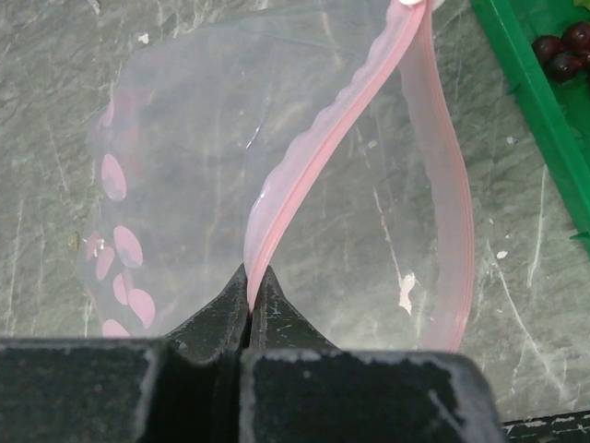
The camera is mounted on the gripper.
From this vantage point, how far off is point (464, 244), in m?
0.342
From this vantage point, how far off is point (244, 207), in m?
0.379
From this vantage point, how far off is point (45, 82), in m?
0.427
From this vantage point, how far off is point (206, 227), in m?
0.387
From this vantage point, how far off is point (334, 83), in m?
0.362
From this vantage point, how far off is point (490, 66), in m?
0.342
